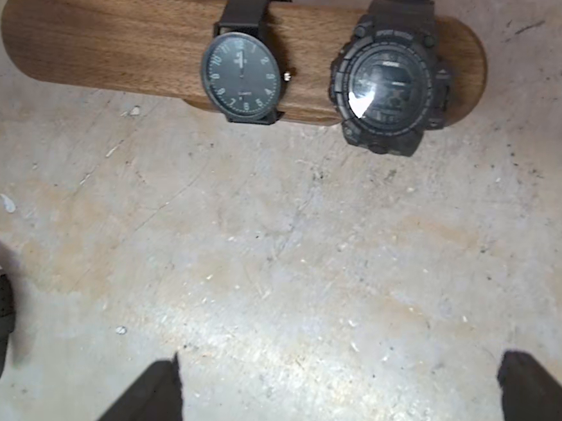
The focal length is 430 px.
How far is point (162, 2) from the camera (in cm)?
21.7
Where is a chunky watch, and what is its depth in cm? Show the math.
Pixel: (389, 91)
Edge pixels: (340, 52), (450, 70)
Apparent size = sqrt((450 - 340)^2 + (70 - 52)^2) = 111 px
Real size ≈ 4.6 cm
Distance = focal length * real size / apparent size = 430 * 4.6 / 111 = 17.8 cm
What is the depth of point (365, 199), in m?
0.279
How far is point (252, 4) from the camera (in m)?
0.204
